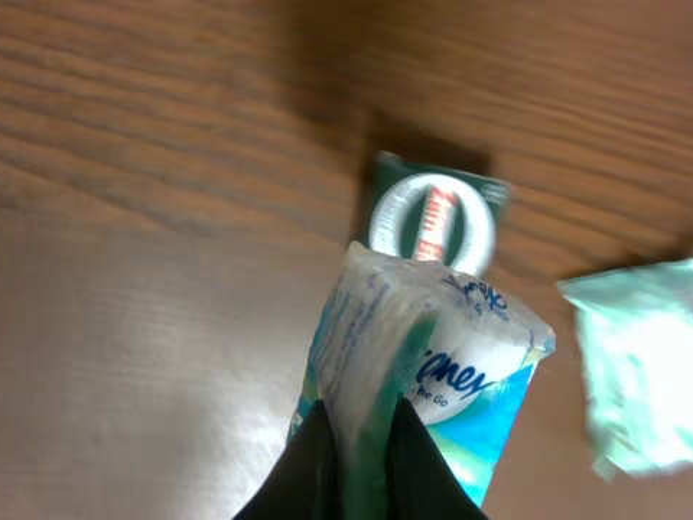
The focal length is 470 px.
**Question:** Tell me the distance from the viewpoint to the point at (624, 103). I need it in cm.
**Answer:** 24.0 centimetres

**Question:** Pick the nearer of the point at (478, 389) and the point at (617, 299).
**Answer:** The point at (478, 389)

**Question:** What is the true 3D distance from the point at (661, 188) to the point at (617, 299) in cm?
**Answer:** 6.8 centimetres

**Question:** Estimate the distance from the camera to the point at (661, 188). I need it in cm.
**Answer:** 25.2 centimetres

